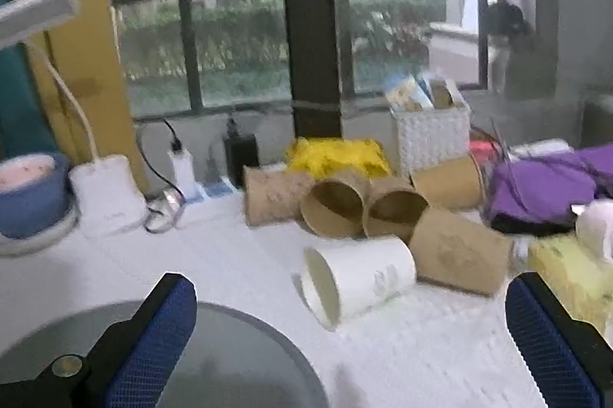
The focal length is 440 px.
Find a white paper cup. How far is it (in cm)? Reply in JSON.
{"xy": [354, 278], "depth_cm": 32.9}
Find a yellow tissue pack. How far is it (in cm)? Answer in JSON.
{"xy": [319, 156], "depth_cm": 57.1}
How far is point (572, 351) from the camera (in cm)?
7.3
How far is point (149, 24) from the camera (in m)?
0.621
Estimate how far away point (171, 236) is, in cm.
51.1
